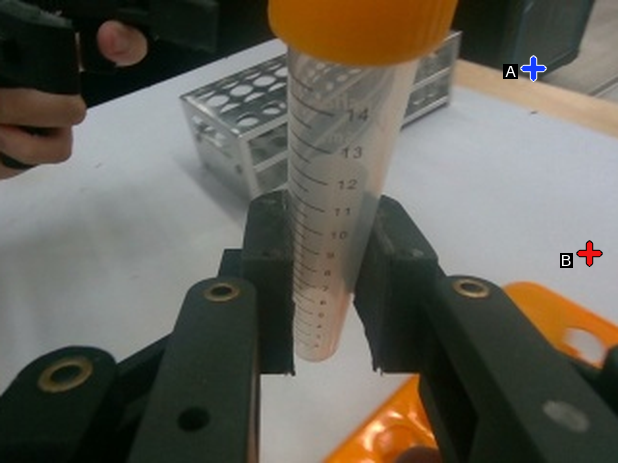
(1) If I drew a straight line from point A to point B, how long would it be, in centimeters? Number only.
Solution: 172.5
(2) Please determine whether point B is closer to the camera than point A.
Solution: yes
